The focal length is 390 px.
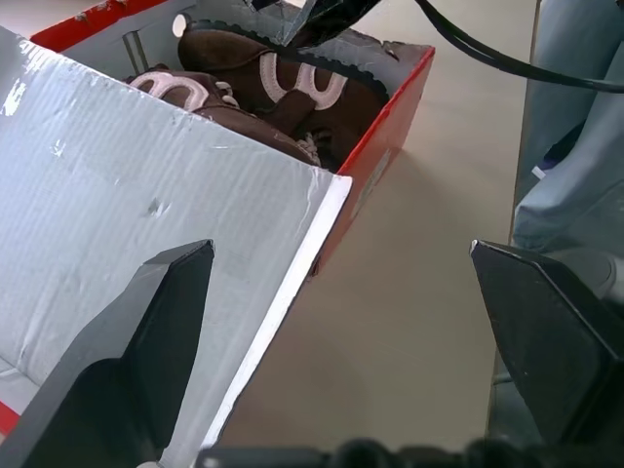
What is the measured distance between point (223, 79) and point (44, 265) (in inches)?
6.55

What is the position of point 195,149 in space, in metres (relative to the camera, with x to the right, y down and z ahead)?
(-0.045, -0.033, 0.146)

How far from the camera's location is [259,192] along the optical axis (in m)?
0.138

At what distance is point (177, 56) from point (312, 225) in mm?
223

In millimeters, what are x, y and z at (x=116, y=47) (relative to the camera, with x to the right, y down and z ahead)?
(-126, -122, 243)

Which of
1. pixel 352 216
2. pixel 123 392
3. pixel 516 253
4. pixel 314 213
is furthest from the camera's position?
pixel 352 216

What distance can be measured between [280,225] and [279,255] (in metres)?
0.011

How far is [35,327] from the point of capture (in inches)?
5.69

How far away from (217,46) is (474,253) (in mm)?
224

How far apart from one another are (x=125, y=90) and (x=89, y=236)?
6.2 centimetres

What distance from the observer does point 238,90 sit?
0.256 metres

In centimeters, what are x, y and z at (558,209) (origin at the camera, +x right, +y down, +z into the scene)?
(52.1, -5.9, 80.3)

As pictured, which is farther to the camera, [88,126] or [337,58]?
[337,58]

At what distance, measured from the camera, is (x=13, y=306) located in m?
0.147

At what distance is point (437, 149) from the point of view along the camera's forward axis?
0.939ft

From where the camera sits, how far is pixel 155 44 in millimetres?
268

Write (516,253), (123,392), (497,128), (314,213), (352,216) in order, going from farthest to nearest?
(497,128) → (352,216) → (314,213) → (516,253) → (123,392)

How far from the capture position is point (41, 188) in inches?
6.08

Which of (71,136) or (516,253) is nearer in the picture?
(516,253)

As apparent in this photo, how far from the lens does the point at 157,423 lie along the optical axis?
0.067 metres

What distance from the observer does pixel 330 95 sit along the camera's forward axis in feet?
0.807

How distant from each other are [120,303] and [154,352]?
11 mm

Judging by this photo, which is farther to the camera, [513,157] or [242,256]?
[513,157]
